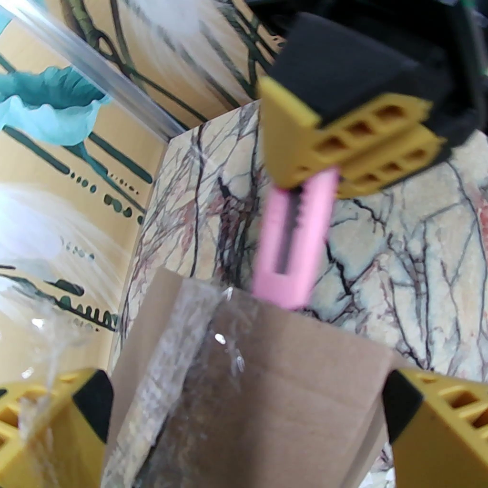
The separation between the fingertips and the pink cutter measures 6.4 cm.
